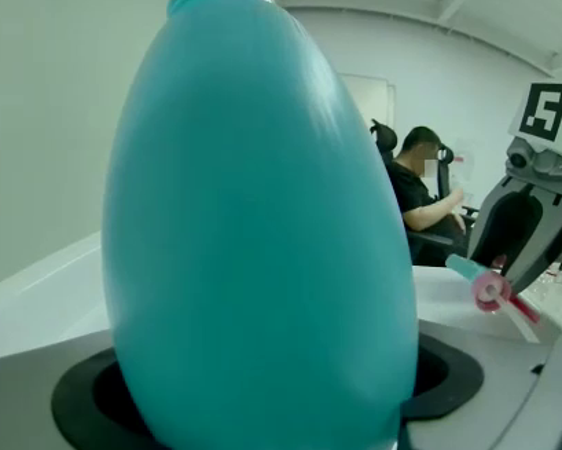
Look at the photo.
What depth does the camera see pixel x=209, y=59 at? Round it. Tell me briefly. 2 in.
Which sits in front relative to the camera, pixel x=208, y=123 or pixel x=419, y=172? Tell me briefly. That would be pixel x=208, y=123.
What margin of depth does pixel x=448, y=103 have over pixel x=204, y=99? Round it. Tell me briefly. 70 in, approximately.
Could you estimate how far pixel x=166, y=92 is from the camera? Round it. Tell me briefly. 2 in or so.
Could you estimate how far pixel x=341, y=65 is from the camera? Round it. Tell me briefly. Looks like 76 in.
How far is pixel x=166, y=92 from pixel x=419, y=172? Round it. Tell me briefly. I get 51 in.
